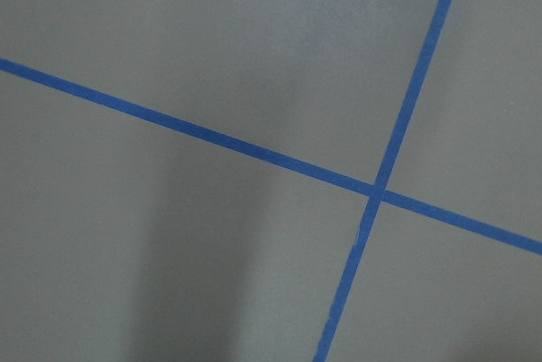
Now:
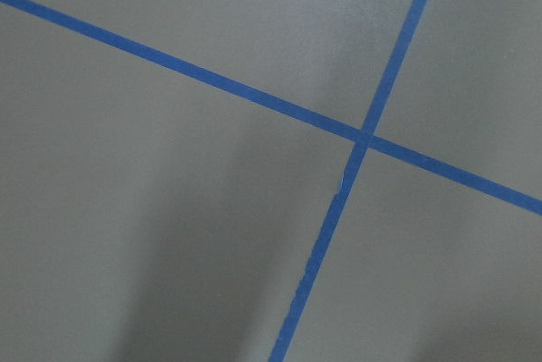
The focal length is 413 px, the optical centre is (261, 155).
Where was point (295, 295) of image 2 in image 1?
[321, 337]
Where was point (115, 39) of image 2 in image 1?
[139, 111]
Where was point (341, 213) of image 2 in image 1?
[359, 262]
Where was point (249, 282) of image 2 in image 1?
[280, 327]
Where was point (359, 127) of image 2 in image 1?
[372, 182]
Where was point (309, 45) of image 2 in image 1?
[321, 107]
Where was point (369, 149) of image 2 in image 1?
[382, 203]
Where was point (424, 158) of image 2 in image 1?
[433, 208]
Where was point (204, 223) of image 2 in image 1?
[236, 278]
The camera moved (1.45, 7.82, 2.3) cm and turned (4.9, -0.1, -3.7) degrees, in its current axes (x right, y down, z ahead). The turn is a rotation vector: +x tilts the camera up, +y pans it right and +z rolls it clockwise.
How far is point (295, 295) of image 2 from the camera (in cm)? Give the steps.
Same point in image 1: (321, 337)
Lens distortion: small
With the camera's turn undone = (321, 337) rotated by (-4.9, 0.1, 3.7) degrees = (311, 385)
Disparity in y = 385 - 295 = 90 px
Pixels from centre = 385 - 155 = 230 px
Depth = (focal length · move down - pixels from centre · move ahead) / disparity = (413 · 7.82 - 230 · 2.3) / 90 = (3229.66 - 529) / 90 = 2700.66 / 90 = 30.0 cm
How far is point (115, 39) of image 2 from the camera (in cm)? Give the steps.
Same point in image 1: (139, 111)
Lens distortion: small
With the camera's turn undone = (139, 111) rotated by (-4.9, 0.1, 3.7) degrees = (142, 139)
Disparity in y = 139 - 39 = 100 px
Pixels from centre = 139 - 155 = -16 px
Depth = (focal length · move down - pixels from centre · move ahead) / disparity = (413 · 7.82 - (-16) · 2.3) / 100 = (3229.66 - (-36.8)) / 100 = 3266.46 / 100 = 32.7 cm
